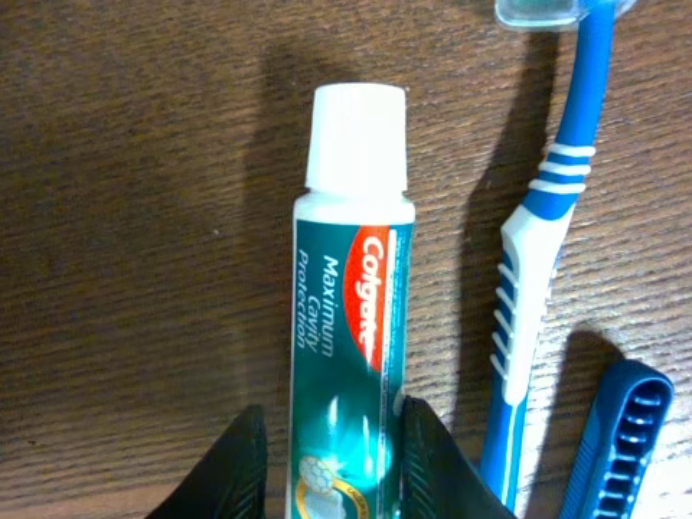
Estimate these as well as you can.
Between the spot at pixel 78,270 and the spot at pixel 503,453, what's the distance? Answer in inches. About 3.9 in, straight-line.
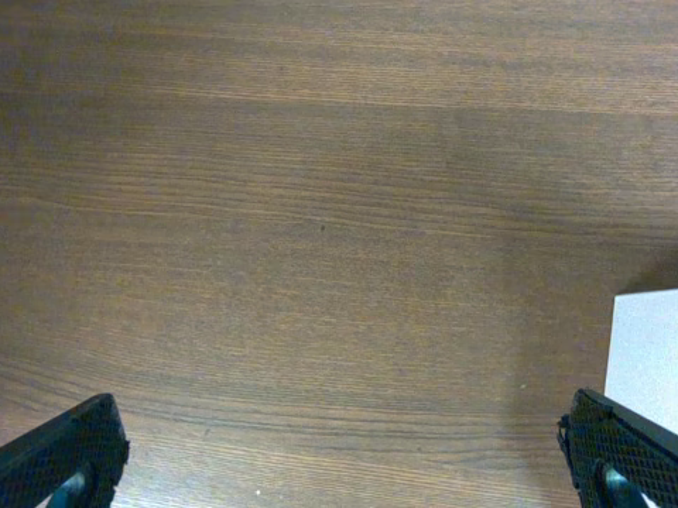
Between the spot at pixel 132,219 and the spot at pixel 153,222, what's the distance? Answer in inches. About 0.8 in, straight-line.
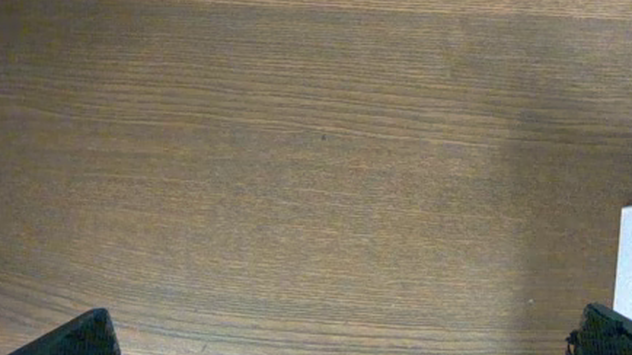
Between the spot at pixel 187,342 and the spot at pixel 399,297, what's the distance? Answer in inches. About 6.5 in, straight-line.
